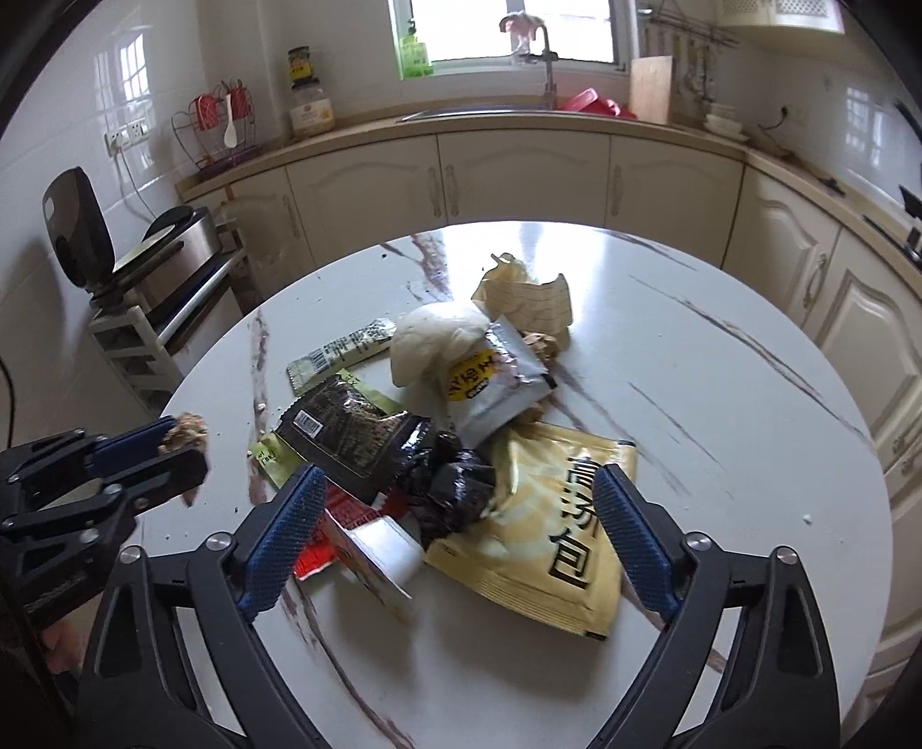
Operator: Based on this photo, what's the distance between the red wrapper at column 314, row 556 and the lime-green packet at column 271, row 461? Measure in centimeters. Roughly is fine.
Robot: Approximately 6 cm.
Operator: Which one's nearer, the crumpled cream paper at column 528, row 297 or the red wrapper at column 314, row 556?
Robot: Pretty sure it's the red wrapper.
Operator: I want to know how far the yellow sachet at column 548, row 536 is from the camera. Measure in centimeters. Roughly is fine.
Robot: I'd say 12 cm.
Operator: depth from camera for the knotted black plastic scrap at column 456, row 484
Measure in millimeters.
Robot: Around 124 mm.
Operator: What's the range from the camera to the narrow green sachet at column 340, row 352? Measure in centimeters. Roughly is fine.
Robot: The camera is 23 cm from the narrow green sachet at column 340, row 352.
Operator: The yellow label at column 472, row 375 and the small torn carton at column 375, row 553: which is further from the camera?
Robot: The yellow label is farther.
